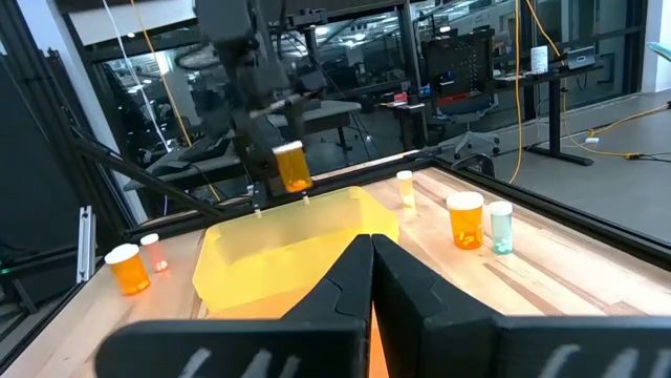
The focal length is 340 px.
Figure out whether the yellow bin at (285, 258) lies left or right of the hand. left
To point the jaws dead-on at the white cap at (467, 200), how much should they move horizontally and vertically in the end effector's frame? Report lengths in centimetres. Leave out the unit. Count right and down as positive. [15.2, 11.3]
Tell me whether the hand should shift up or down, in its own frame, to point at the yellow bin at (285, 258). down
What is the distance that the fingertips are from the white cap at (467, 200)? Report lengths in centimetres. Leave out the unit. 36.7
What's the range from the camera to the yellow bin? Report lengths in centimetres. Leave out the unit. 39.4
